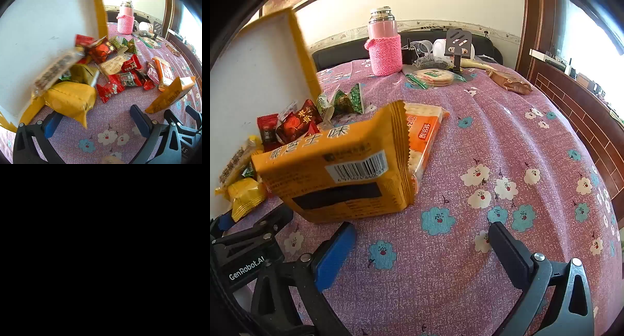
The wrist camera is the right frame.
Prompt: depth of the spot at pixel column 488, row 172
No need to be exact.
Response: 0.14 m.

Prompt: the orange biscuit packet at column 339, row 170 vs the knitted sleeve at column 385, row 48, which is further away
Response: The knitted sleeve is further away.

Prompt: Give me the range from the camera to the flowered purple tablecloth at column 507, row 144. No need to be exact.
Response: Around 0.16 m.

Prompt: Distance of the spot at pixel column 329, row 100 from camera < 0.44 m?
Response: yes

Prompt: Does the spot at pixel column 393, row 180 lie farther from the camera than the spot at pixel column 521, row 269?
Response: yes

